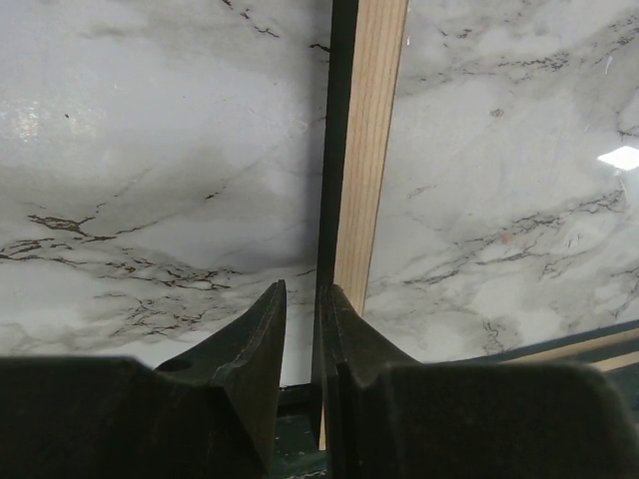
Q1. Need depth of the point at column 618, row 272 from the camera.
A1. Depth: 9.6 in.

Q2. For this image, is the point at column 265, row 298 less than 2 in away from the camera?
A2. no

Q3. Which sits further from the lens, the point at column 306, row 375 or the point at column 544, row 106?
A3. The point at column 306, row 375 is the more distant one.

Q4. Estimate how far from the lens the point at column 279, row 193 is.
A4. Maybe 5.7 in.

Q5. Please tell me the depth of the point at column 107, row 267 as seen from the camera.
A5. Somewhere near 5.5 in.

Q6. How far does the point at column 109, row 314 lie from the point of view of this shot?
A6. Looks like 6.0 in.

Q7. Please compute the straight-line distance between the point at column 265, row 298 and the point at column 109, row 314.
A7. Estimated: 2.9 in.

